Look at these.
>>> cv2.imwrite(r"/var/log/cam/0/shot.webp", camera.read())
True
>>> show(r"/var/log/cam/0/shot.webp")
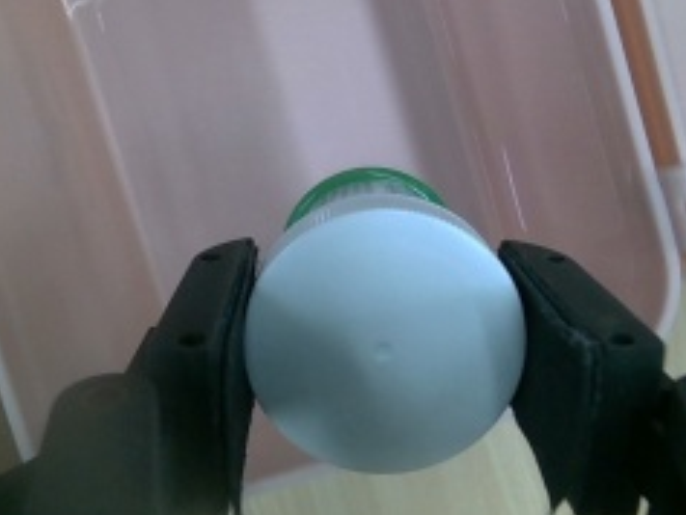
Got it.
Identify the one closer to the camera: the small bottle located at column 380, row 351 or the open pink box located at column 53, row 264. The small bottle is in front.
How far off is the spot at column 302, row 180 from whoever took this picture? Close to 26.8 cm.
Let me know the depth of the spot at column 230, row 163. Approximately 26.7 cm.
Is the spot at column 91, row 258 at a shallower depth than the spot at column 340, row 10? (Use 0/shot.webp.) Yep.
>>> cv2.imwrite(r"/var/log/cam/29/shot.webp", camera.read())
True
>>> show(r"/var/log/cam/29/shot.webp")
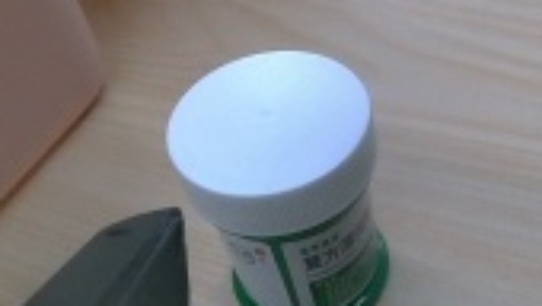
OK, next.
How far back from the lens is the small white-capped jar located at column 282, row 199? I'd estimate 12.5 cm.
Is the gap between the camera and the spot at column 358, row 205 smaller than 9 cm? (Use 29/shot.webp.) Nope.
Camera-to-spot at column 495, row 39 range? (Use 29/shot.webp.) Looks like 22.2 cm.
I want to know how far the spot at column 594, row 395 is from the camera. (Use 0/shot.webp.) 7.4 cm from the camera.
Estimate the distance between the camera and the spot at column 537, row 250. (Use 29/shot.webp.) Looks like 16.6 cm.
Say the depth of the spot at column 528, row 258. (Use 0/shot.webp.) Roughly 9.6 cm.
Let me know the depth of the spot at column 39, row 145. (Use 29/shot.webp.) It's roughly 22.0 cm from the lens.
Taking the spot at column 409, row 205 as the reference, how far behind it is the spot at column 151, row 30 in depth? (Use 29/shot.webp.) 7.7 cm behind.
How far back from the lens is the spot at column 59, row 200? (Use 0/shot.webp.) About 20.3 cm from the camera.
